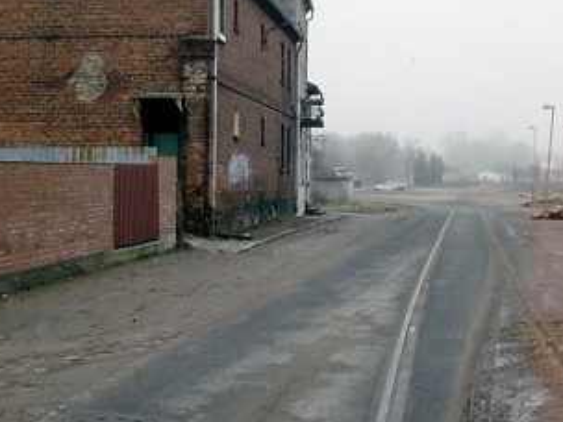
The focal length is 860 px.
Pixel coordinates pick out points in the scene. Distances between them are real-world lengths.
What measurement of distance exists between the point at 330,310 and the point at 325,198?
45.5m

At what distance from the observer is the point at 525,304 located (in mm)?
12768

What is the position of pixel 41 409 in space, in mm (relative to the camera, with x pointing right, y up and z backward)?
(-1871, -1548, -6910)

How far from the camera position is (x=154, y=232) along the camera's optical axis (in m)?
19.8

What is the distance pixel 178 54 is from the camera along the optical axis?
74.5ft

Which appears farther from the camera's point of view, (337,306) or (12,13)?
(12,13)

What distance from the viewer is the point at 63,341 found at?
9.82 m

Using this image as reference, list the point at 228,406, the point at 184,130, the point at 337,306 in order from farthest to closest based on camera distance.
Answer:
1. the point at 184,130
2. the point at 337,306
3. the point at 228,406

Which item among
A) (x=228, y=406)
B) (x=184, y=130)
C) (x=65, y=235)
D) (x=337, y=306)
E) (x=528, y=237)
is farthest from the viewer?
(x=528, y=237)

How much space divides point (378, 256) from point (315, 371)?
39.0ft

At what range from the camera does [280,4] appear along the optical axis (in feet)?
130

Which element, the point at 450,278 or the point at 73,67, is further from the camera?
the point at 73,67

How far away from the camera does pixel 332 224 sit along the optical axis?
3310cm

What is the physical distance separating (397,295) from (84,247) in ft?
20.0

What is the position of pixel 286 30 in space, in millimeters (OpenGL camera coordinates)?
(185, 7271, -34343)

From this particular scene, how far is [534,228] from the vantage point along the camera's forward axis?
33380 mm

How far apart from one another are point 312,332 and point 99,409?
3.90 m

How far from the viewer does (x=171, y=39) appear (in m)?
22.7

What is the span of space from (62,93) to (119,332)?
14356mm

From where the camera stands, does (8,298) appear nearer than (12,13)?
Yes

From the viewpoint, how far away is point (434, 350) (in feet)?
30.4

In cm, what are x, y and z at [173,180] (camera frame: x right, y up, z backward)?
(-262, 75, -2099)

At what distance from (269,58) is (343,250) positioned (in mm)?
11920
